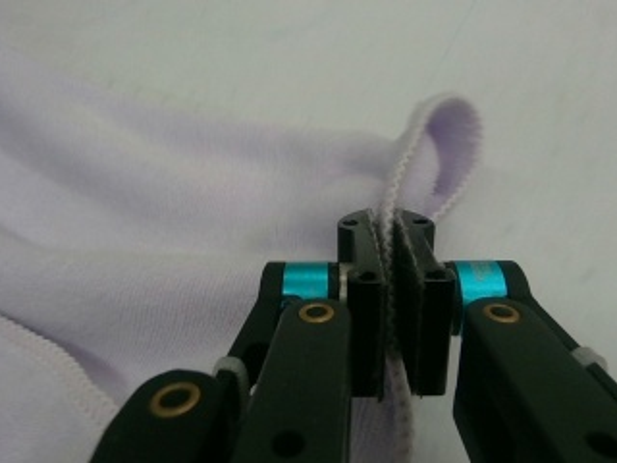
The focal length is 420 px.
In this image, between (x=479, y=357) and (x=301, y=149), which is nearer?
(x=479, y=357)

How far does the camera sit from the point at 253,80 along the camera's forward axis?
20.4 centimetres

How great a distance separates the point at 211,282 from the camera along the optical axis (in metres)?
0.125

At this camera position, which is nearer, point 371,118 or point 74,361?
point 74,361

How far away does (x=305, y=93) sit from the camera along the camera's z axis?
19.1 cm

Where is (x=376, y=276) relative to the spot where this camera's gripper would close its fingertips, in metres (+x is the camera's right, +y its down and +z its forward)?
(-0.004, 0.002, -0.031)

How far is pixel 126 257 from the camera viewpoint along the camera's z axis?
145mm

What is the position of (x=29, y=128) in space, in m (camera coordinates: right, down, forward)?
(-0.126, -0.047, 0.198)

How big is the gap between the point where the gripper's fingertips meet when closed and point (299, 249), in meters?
0.029

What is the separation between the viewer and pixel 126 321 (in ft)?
0.415

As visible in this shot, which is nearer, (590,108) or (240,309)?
(240,309)

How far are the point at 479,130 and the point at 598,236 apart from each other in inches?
2.29

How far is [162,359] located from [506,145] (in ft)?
0.454

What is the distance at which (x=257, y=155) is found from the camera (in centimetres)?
16.4

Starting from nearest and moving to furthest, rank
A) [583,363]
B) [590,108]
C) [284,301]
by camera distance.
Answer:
[583,363]
[284,301]
[590,108]

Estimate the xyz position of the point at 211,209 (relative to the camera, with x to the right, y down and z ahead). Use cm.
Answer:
(-3.4, -0.8, 15.3)

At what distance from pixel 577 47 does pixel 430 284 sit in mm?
172

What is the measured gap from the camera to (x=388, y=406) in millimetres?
90

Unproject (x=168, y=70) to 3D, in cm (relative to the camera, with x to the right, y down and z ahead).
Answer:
(-7.1, -8.3, 22.1)

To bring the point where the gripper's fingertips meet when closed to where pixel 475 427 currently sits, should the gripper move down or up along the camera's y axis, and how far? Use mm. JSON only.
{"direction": "down", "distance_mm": 26}

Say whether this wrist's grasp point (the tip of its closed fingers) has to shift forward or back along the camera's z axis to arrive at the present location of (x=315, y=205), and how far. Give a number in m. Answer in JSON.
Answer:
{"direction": "forward", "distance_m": 0.028}

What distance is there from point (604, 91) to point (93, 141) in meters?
0.213

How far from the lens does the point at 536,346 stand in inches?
2.33

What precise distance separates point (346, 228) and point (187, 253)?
0.214 feet

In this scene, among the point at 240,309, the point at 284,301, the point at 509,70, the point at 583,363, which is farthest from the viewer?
the point at 509,70

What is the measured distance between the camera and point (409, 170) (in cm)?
14.5

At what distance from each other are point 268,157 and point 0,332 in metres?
0.103
